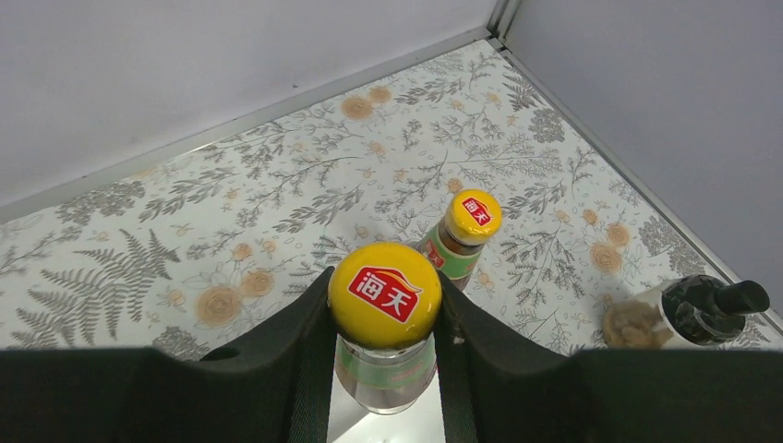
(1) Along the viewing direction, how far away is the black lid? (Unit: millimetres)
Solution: Around 306 millimetres.
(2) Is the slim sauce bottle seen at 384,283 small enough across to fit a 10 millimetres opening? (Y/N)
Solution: N.
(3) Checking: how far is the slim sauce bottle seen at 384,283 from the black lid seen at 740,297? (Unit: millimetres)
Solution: Around 337 millimetres.
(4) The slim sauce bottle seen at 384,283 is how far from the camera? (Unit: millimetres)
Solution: Around 113 millimetres.
